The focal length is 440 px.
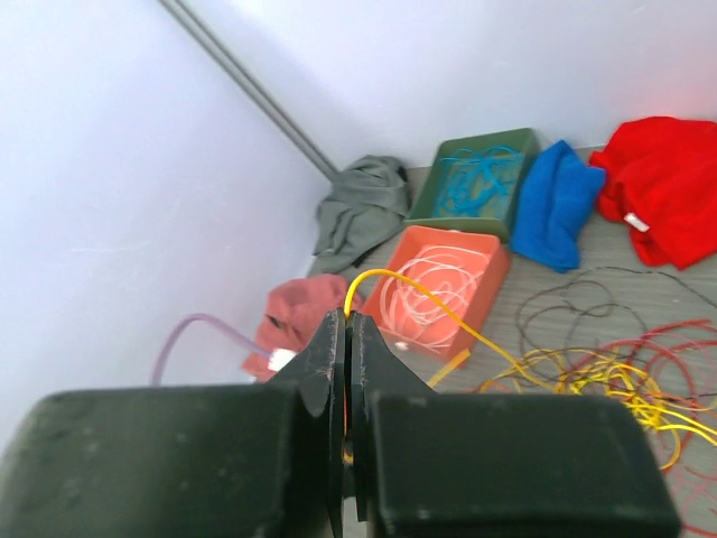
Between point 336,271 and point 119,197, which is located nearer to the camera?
point 119,197

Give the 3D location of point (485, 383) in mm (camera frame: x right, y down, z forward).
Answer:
(172, 158, 599)

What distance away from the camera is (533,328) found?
23.71 inches

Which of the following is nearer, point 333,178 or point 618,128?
point 618,128

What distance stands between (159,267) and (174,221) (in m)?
0.09

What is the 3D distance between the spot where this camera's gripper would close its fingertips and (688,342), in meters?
0.51

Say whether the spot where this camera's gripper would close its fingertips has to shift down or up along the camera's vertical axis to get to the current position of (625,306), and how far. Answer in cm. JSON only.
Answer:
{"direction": "down", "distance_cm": 3.0}

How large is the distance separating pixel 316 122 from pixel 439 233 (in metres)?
0.41

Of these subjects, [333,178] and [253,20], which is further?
[333,178]

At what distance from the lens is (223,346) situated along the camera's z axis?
916 millimetres

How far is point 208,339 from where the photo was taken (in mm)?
892

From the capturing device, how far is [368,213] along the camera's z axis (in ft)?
2.92

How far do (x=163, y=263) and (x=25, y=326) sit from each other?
0.23 m

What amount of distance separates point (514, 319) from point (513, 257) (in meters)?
0.11

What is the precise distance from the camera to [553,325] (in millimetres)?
588

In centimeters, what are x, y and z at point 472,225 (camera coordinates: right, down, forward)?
(17.7, -6.7, 69.3)

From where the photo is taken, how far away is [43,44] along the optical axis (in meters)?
0.66

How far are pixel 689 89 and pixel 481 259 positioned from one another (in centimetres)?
34.9

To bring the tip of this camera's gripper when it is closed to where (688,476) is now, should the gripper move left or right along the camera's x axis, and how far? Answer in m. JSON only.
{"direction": "right", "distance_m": 0.026}

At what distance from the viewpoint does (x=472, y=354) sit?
63.6cm

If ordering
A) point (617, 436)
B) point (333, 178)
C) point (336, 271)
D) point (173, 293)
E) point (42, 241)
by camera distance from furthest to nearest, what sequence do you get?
point (333, 178)
point (336, 271)
point (173, 293)
point (42, 241)
point (617, 436)

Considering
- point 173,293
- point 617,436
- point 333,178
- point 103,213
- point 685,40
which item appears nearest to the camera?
point 617,436

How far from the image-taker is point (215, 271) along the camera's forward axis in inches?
35.06

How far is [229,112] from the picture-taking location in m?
0.88

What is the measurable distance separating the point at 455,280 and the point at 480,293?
92 millimetres

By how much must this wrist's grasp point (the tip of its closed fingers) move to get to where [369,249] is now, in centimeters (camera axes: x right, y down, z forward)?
(2.1, -5.6, 73.5)

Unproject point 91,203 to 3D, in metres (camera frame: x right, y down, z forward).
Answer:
(-0.447, -0.108, 0.722)
